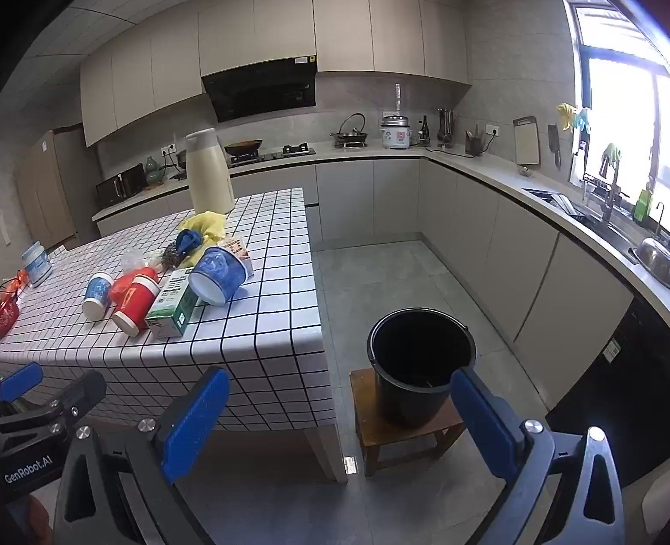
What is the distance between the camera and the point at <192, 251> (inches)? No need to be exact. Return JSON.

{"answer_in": 18}

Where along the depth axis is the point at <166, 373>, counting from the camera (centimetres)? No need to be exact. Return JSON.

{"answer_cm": 30}

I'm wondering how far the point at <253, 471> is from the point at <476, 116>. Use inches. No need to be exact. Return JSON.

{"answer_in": 114}

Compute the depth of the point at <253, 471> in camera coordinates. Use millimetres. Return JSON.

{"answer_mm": 818}

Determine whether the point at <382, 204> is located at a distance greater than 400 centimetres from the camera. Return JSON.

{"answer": false}

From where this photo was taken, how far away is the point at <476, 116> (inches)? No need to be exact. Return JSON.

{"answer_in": 71}

